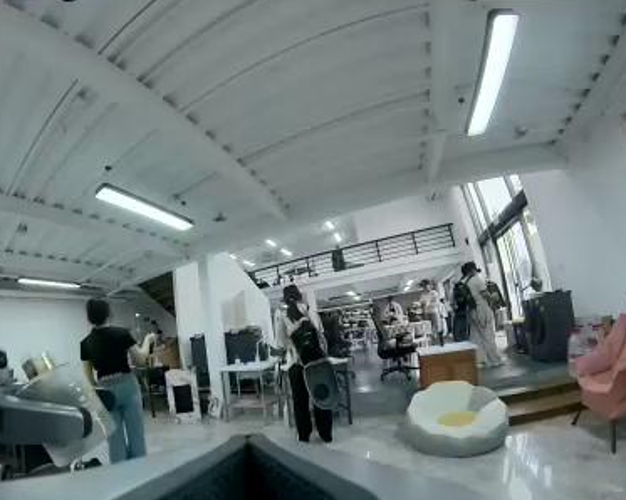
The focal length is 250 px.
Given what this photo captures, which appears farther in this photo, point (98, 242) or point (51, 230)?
point (98, 242)

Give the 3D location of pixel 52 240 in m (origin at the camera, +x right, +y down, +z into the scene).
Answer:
(-3.727, -0.361, 2.562)

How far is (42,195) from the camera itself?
180.0 cm

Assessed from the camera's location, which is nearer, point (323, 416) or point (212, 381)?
point (323, 416)

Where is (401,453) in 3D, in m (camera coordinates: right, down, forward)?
(0.882, 1.691, 1.792)

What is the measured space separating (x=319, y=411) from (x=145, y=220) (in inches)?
127.43

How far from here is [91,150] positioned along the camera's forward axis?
1674 millimetres

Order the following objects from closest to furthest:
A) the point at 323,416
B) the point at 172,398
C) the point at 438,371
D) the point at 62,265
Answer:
the point at 323,416 < the point at 438,371 < the point at 172,398 < the point at 62,265

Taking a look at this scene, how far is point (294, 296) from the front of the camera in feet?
8.226

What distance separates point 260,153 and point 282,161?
0.282 meters

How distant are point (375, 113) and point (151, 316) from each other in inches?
208.91

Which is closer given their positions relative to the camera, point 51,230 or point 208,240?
point 51,230

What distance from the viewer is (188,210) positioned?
3.131m

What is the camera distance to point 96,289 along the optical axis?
4.158 meters

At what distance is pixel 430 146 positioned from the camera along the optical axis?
276.8 centimetres

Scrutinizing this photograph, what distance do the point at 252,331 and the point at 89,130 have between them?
3.309m

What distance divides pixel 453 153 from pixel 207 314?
412.9cm

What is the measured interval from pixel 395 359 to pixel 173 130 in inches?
168.21

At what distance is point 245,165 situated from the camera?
2.600 m

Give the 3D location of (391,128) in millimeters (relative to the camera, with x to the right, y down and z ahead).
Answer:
(810, -1219, 2574)

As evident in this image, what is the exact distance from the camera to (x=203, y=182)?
2.685m

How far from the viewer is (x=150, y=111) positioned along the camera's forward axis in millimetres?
1528

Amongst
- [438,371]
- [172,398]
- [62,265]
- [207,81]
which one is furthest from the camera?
[62,265]
